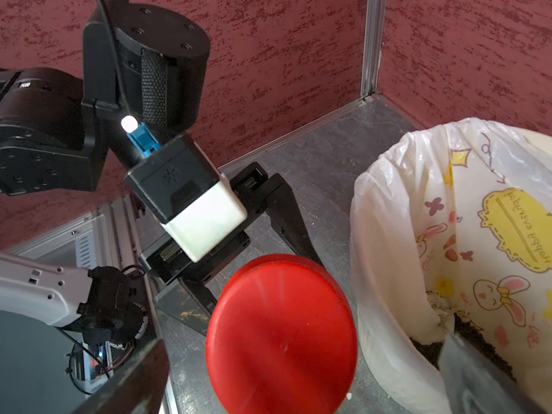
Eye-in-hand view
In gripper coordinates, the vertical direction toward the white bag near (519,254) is down.
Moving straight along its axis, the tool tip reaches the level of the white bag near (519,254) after 208 mm.
